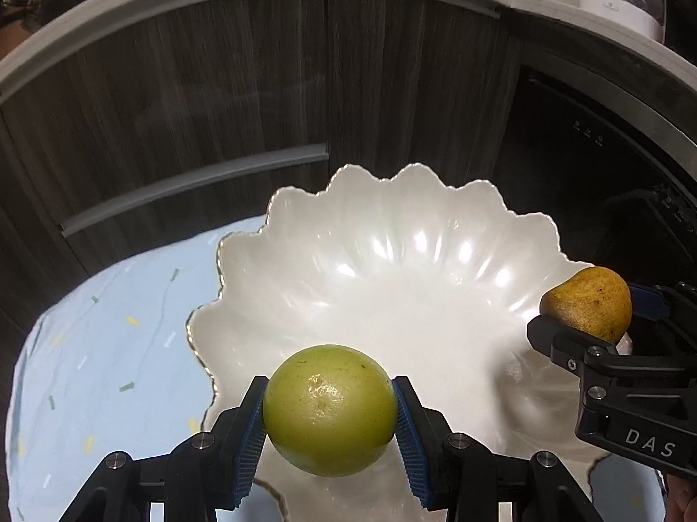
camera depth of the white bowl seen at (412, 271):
253 millimetres
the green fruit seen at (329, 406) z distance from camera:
82 millimetres
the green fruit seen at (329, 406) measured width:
42 millimetres
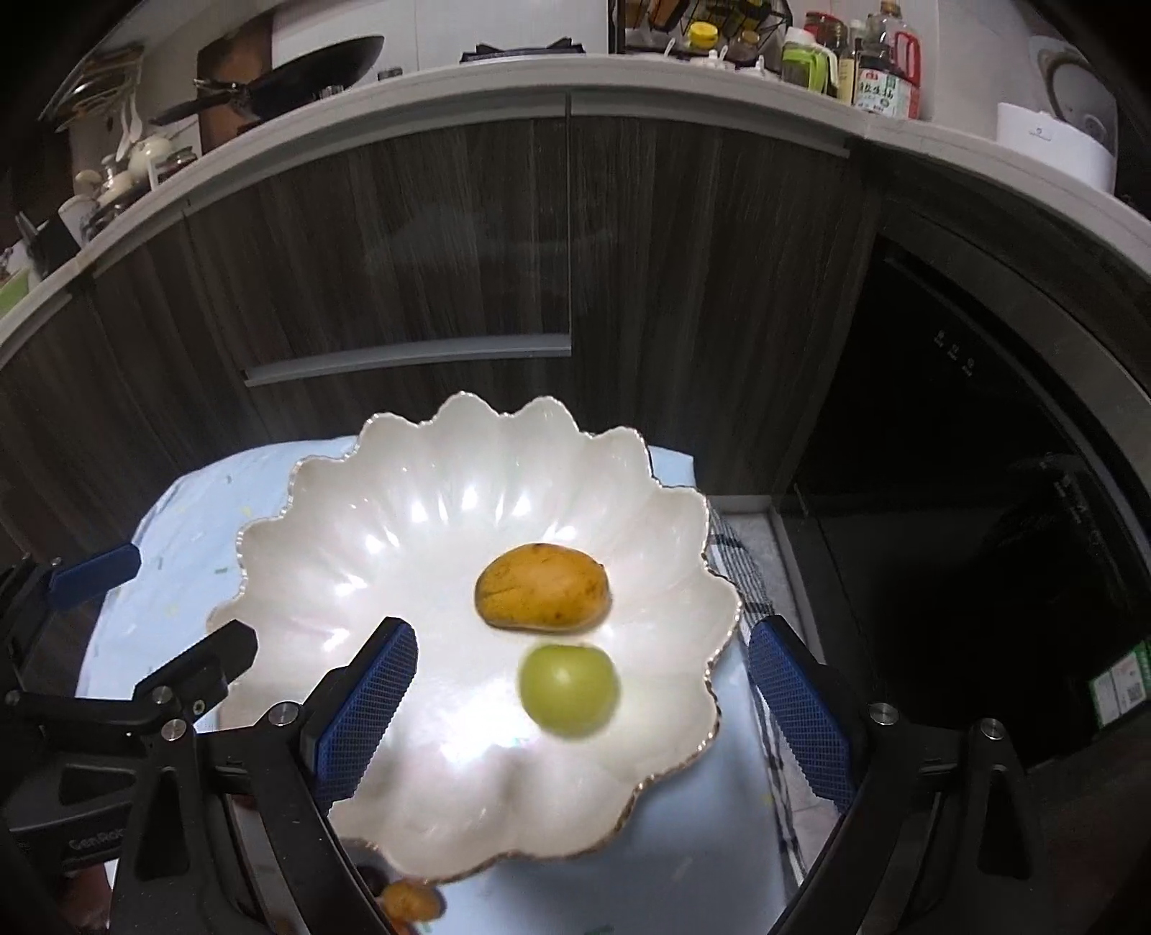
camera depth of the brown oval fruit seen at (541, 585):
237 millimetres
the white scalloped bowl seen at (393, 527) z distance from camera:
293 millimetres
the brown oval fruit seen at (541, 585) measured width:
49 millimetres
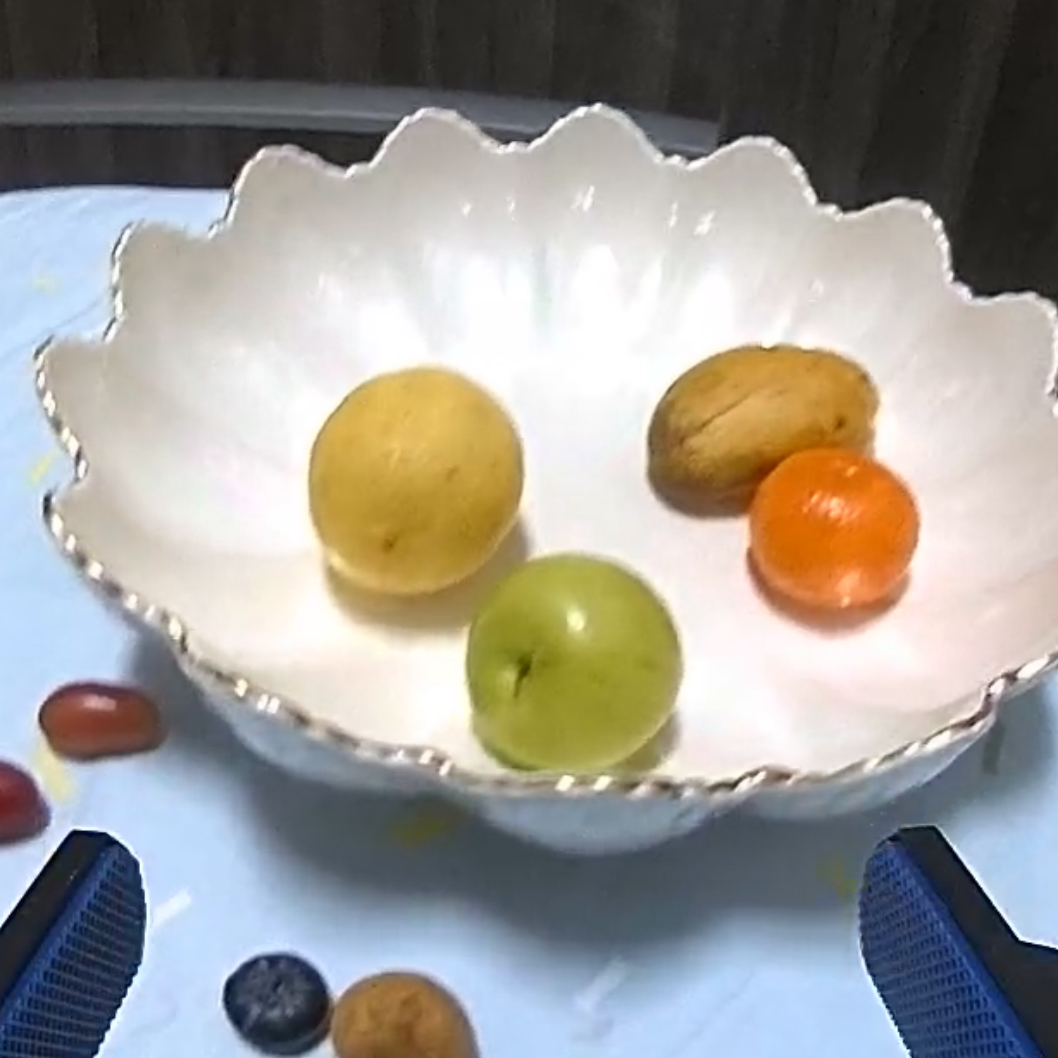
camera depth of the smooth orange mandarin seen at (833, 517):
265 millimetres
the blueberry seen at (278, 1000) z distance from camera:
198 millimetres
